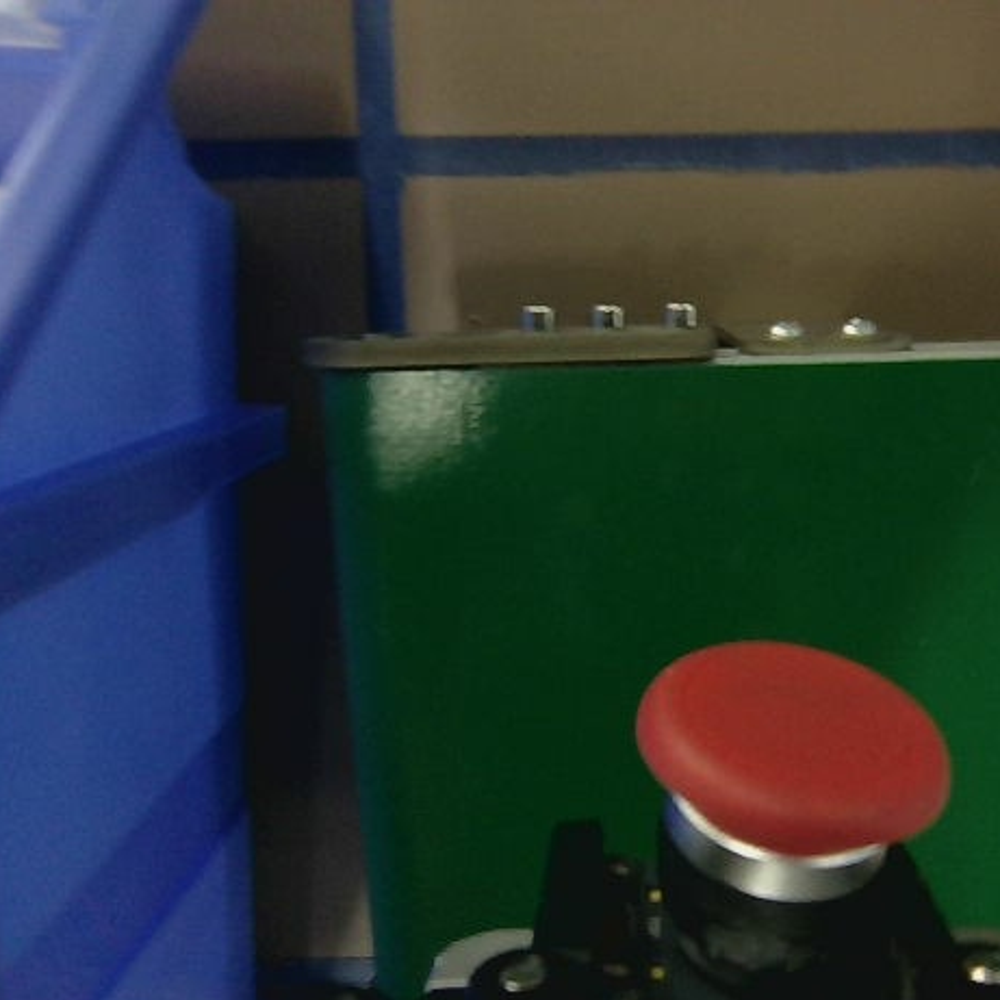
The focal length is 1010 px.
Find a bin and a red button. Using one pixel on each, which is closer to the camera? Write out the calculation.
Bin: pixel (100, 439), depth ≈ 19.6 cm
Red button: pixel (808, 758), depth ≈ 12.6 cm
Comparison: 12.6 < 19.6
Answer: red button
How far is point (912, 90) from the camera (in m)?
0.269
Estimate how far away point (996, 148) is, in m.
0.275
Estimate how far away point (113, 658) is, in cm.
20.1
